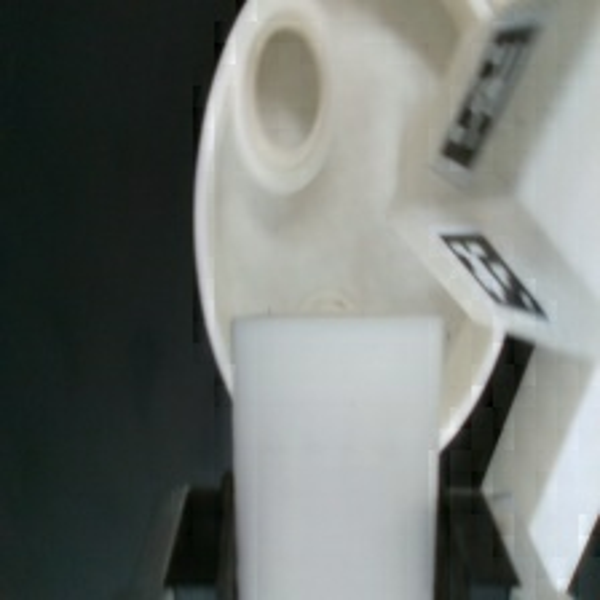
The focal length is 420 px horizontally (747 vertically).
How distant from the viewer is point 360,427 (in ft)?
0.255

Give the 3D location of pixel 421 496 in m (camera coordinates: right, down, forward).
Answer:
(0.022, 0.021, 0.080)

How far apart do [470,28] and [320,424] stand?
8.3cm

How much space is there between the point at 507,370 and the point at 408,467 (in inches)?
4.36

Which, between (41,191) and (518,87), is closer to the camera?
(518,87)

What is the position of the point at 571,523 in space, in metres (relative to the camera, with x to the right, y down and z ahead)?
(0.092, 0.044, 0.146)

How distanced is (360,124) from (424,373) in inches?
3.15

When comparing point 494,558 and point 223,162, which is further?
point 223,162

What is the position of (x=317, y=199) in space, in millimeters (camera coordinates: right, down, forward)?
(5, -19, 150)

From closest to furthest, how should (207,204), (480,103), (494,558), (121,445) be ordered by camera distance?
(494,558) → (480,103) → (207,204) → (121,445)

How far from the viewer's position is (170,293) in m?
0.166

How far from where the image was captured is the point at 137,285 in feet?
0.541

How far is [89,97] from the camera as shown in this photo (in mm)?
154

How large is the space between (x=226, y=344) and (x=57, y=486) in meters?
0.095

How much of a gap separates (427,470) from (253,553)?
0.034 metres

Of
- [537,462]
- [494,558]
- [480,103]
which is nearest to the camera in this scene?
[494,558]

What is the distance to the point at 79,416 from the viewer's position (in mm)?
173

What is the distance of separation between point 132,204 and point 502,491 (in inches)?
6.10

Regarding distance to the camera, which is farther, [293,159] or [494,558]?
[293,159]

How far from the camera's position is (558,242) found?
0.227ft

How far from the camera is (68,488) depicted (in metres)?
0.179

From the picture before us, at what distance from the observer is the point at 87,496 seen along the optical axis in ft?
0.588

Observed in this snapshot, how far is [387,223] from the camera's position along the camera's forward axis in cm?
15.1
